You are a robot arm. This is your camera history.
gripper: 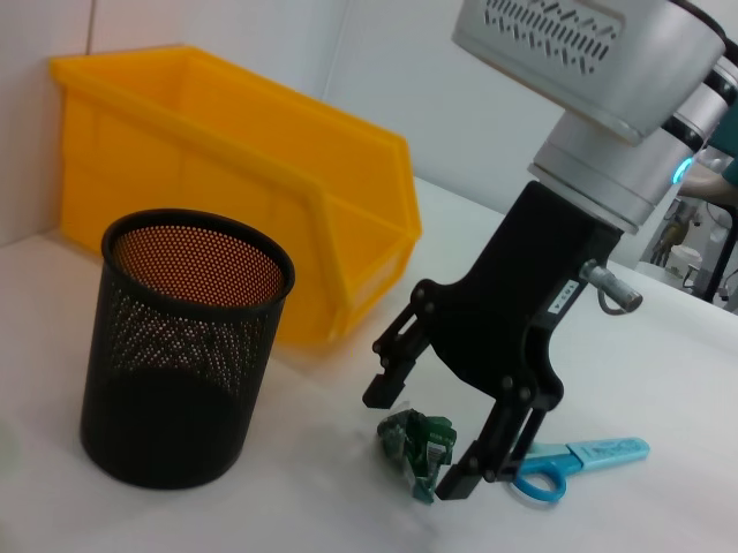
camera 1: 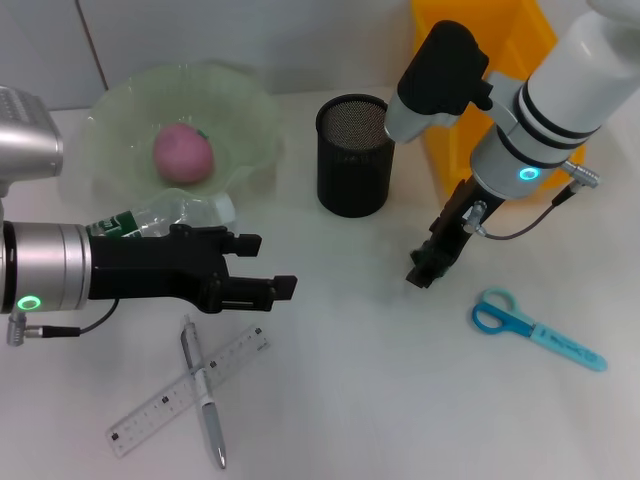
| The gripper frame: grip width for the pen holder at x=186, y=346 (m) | 0.08 |
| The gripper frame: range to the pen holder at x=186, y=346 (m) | 0.28 |
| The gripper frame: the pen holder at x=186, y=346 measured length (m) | 0.13 |
